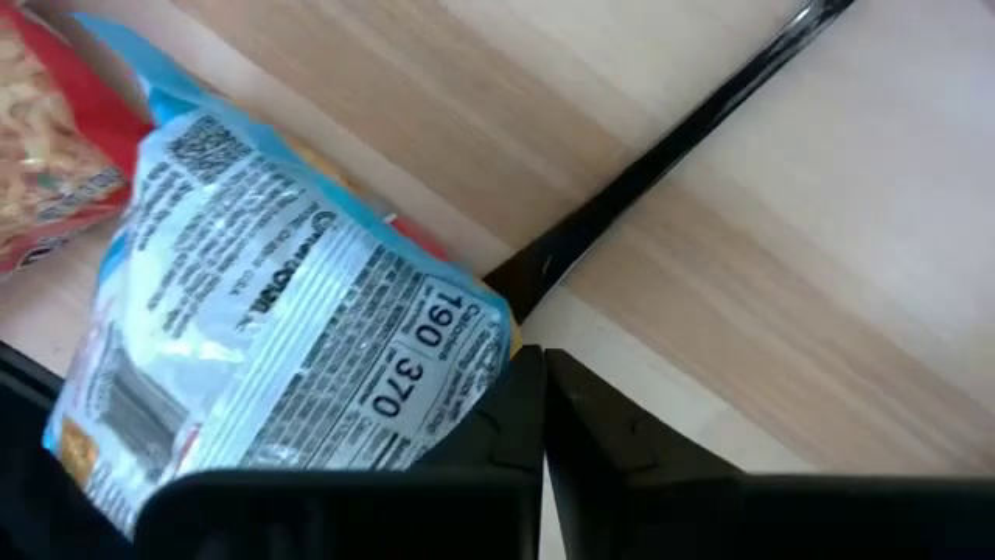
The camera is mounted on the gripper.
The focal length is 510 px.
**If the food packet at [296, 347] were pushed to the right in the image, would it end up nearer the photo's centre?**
Yes

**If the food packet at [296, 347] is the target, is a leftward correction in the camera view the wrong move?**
No

